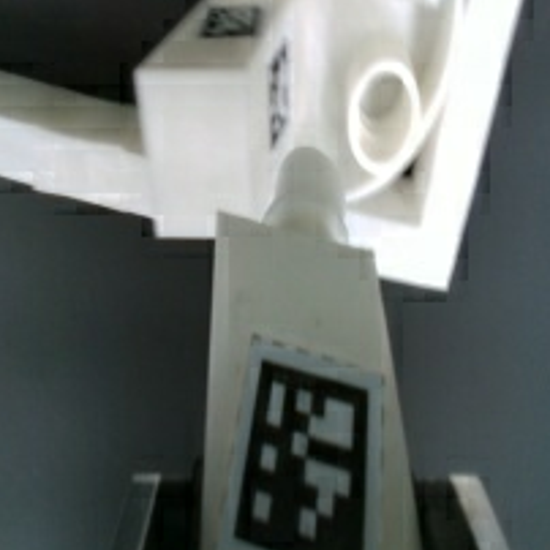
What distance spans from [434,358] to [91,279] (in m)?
0.224

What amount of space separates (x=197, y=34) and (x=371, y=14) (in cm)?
9.1

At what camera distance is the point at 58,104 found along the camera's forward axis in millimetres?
232

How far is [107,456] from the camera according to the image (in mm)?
341

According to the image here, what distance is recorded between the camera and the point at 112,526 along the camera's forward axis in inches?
14.62

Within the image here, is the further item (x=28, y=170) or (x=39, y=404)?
(x=39, y=404)

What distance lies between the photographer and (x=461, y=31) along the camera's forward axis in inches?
7.21

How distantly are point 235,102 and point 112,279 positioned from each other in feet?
0.573

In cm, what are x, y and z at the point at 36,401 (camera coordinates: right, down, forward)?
(-18.0, 5.4, 32.7)

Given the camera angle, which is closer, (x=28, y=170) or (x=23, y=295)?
(x=28, y=170)

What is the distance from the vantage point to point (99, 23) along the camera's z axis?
229 millimetres

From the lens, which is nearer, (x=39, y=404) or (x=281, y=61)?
(x=281, y=61)

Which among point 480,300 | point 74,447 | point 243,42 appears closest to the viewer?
point 243,42

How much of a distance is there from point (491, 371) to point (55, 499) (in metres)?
0.343

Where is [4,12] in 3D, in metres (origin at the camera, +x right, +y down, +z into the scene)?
(-0.145, -0.079, 0.232)

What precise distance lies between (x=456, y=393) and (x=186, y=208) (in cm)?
20.7

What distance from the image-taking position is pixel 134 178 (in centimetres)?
22.3

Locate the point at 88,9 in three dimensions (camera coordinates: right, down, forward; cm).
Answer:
(-9.8, -7.9, 22.8)

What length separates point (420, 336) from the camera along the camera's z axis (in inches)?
10.65

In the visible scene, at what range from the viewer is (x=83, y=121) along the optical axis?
226 mm

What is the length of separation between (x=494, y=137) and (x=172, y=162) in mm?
169

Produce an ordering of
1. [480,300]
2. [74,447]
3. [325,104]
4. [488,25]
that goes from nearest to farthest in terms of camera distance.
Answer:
[488,25]
[325,104]
[480,300]
[74,447]

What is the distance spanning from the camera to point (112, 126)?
0.225 meters
